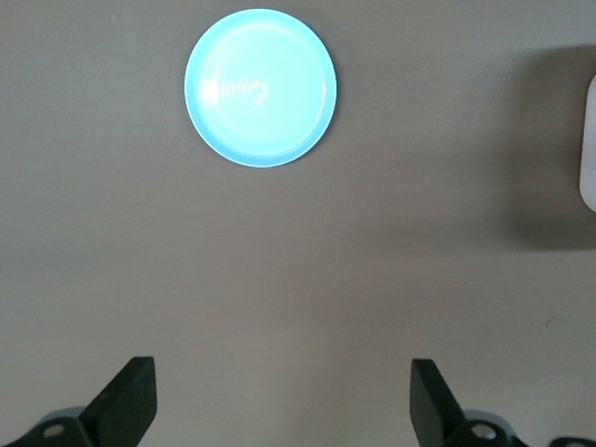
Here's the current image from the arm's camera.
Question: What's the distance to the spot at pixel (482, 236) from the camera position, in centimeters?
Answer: ~57.2 centimeters

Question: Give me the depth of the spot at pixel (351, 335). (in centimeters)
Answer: ~61.9 centimeters

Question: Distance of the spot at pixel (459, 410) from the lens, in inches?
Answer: ~4.5 inches

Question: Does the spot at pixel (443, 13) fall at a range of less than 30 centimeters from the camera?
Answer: no

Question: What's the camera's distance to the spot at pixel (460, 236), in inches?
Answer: ~22.6 inches

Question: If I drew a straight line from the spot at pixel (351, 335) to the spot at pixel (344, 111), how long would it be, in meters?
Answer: ~0.312 meters

